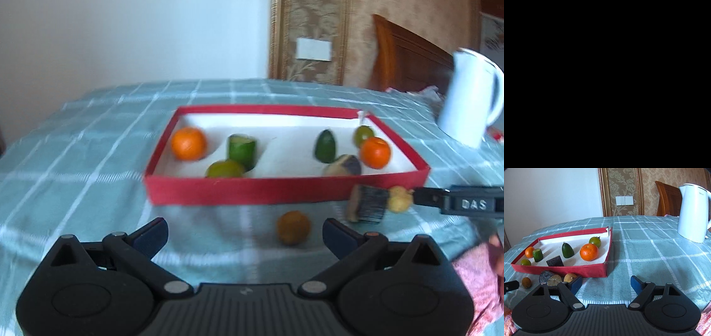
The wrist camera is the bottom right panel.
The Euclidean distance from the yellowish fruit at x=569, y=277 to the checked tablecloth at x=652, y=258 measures 187 millimeters.
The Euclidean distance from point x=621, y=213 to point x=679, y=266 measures 781 millimeters.
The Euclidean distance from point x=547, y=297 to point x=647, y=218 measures 607 millimeters.
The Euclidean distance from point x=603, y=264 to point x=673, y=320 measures 137 millimeters.
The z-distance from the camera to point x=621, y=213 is 843 millimeters.
